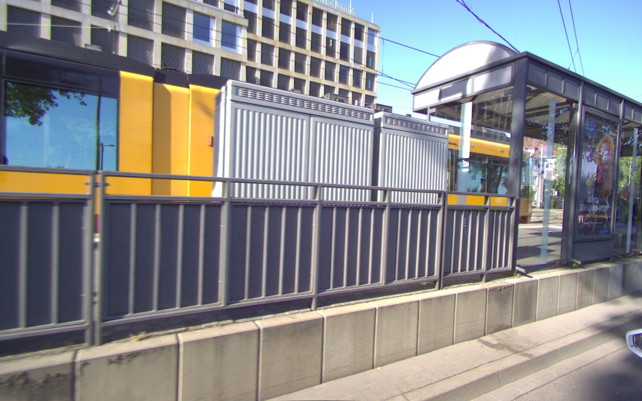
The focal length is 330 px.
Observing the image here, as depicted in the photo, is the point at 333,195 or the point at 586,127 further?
the point at 586,127

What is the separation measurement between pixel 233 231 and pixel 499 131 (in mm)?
6435

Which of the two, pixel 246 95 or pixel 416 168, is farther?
pixel 416 168

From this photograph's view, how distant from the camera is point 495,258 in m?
3.80

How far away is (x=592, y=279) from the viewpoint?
4812 mm

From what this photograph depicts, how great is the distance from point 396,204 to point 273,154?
4.67 feet

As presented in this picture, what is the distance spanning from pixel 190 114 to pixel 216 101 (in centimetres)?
423

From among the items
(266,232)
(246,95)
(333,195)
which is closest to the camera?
(266,232)

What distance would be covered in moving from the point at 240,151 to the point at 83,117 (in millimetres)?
7094

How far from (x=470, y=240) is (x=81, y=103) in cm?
855

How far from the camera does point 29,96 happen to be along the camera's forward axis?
707cm

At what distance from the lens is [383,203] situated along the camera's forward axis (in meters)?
2.92

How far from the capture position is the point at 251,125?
2.56 m

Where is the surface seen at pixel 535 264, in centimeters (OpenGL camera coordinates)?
(288, -81, -447)

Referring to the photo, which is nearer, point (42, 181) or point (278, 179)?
point (42, 181)

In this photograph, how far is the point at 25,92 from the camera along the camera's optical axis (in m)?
7.06

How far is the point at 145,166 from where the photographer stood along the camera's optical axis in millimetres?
6034

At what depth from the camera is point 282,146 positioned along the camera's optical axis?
271 centimetres

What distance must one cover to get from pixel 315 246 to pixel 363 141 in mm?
1151

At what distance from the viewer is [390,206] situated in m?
2.93

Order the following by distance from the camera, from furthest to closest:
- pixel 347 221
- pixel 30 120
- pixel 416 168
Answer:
pixel 30 120, pixel 416 168, pixel 347 221

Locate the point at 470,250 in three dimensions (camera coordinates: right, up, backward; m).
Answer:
(1.60, -0.50, -3.58)

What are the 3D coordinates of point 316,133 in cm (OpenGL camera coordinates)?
(-6, 58, -287)
